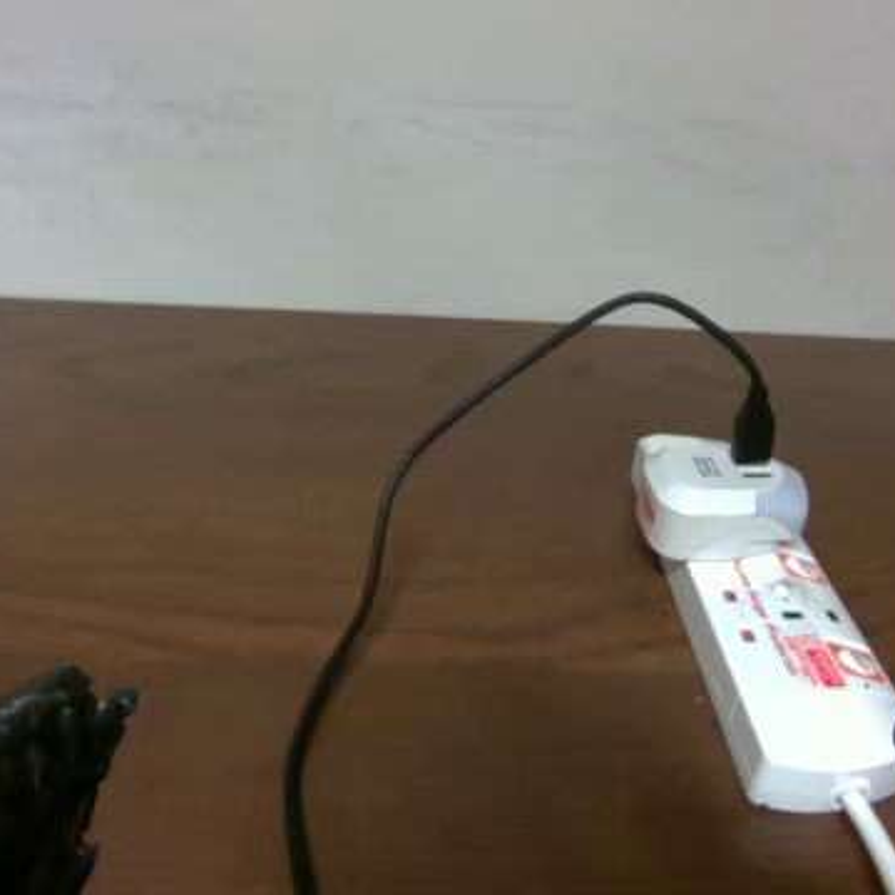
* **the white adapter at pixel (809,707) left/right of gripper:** Right.
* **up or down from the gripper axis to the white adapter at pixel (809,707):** Down.
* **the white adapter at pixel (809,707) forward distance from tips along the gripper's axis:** 143 mm.
